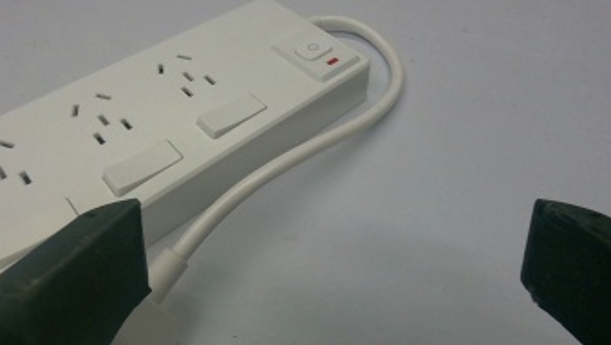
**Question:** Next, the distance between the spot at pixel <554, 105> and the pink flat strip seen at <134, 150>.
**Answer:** pink flat strip not found

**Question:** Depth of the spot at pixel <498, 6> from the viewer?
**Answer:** around 28 cm

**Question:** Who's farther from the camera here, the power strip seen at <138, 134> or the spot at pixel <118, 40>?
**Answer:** the spot at pixel <118, 40>

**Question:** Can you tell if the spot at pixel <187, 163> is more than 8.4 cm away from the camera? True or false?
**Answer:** true

